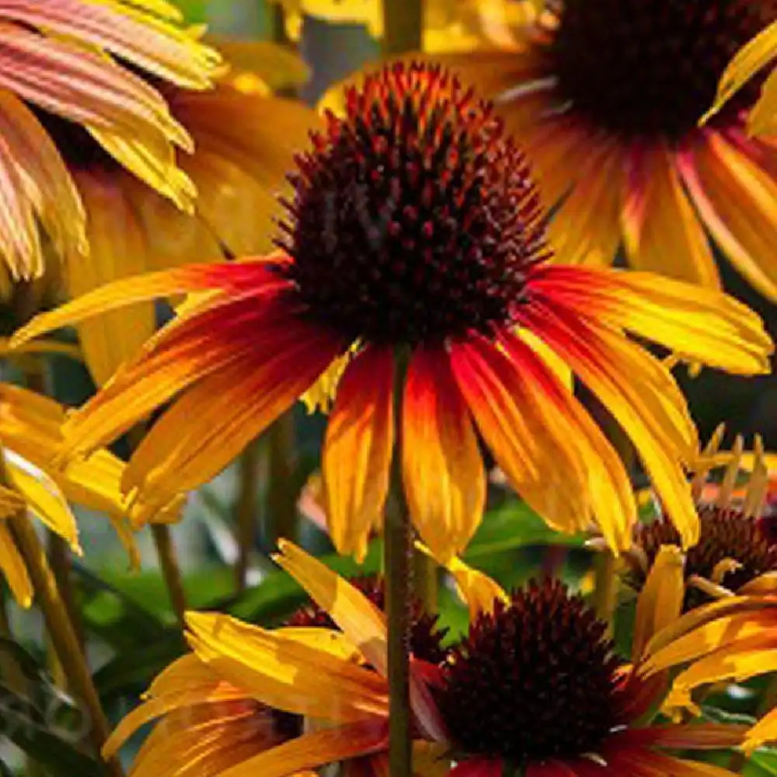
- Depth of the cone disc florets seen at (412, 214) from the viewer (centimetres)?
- ~45.5cm
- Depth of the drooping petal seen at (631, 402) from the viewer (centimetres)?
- ~43.4cm
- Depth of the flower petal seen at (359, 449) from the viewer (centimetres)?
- ~42.4cm
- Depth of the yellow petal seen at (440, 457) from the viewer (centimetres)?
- ~42.1cm
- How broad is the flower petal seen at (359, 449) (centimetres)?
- ~0.8cm
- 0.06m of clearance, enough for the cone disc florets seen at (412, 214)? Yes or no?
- yes
